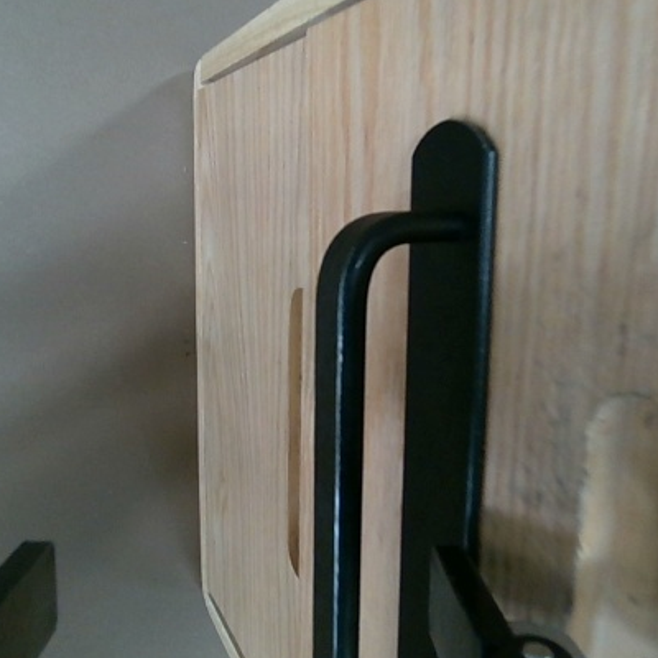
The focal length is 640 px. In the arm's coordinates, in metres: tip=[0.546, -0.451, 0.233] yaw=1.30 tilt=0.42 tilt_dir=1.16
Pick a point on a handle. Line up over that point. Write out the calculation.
Handle: at (334, 459)
Where the gripper would land: (102, 330)
Error right in the picture ≈ 0.015 m
Error up in the picture ≈ 0.025 m (measured parallel to the ground, though from here the point appears below the landing spot)
Picture right, in the arm's axes = (cos(yaw), sin(yaw)) = (cos(1.30), sin(1.30)) = (0.267, 0.964)
Picture up, in the arm's axes = (-sin(yaw), cos(yaw)) = (-0.964, 0.267)
Move = error right · picture right + error up · picture up = 0.015 · (0.267, 0.964) + 0.025 · (-0.964, 0.267) = (-0.020, 0.021) m
Goal = tip + move = (0.546, -0.451) + (-0.020, 0.021) = (0.526, -0.430) m
Length of the move = √((-0.020)² + 0.021²) = 0.029 m
Lined up before the move (within 0.02 m)? 0.029 ≥ 0.02, so no
